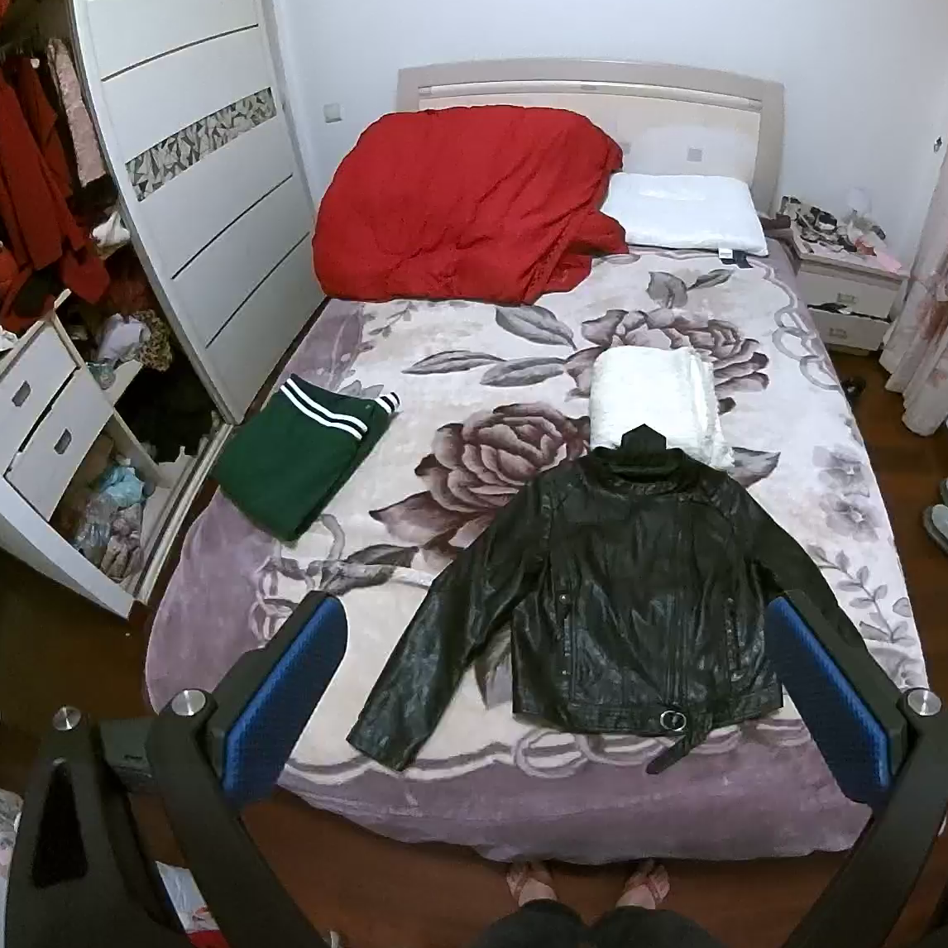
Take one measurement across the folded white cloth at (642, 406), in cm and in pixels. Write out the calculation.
Physical size: about 24.7 cm
Edges: (589, 405), (719, 408)
Size in pixels = sqrt((719 - 589)^2 + (408 - 405)^2) = 130 px
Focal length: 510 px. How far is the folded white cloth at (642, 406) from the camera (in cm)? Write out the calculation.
Depth = focal length * physical size / size in pixels = 510 * 24.7 / 130 = 96.9 cm
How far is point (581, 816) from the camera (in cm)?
54.9
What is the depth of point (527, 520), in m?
0.837
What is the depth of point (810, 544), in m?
0.809
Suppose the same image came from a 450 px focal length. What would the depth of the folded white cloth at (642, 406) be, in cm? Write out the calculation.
Depth = focal length * physical size / size in pixels = 450 * 24.7 / 130 = 85.5 cm
